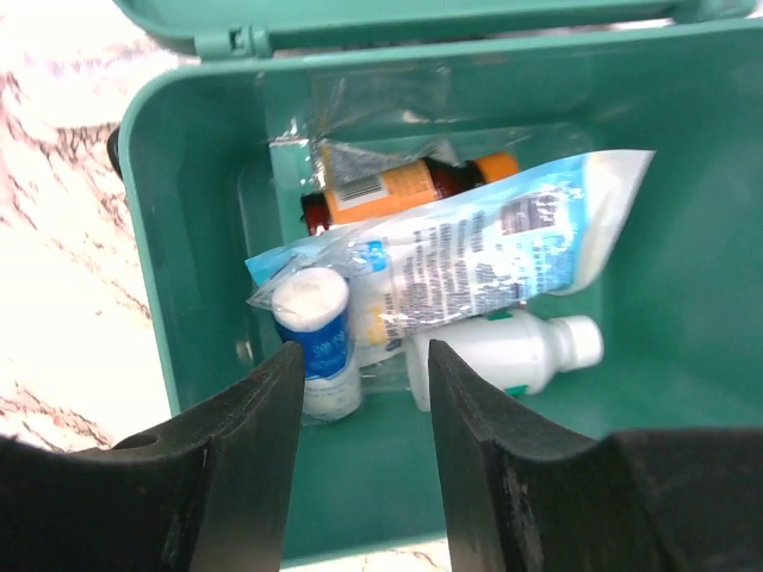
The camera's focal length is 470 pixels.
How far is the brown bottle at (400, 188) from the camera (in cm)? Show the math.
True size: about 9.9 cm
Endpoints: (304, 216), (510, 156)
Apparent size = sqrt((510 - 304)^2 + (216 - 156)^2) = 215 px
Distance = focal length * true size / apparent size = 470 * 9.9 / 215 = 21.6 cm
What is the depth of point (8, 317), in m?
0.249
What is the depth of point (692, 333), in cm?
21.2
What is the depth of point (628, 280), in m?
0.252
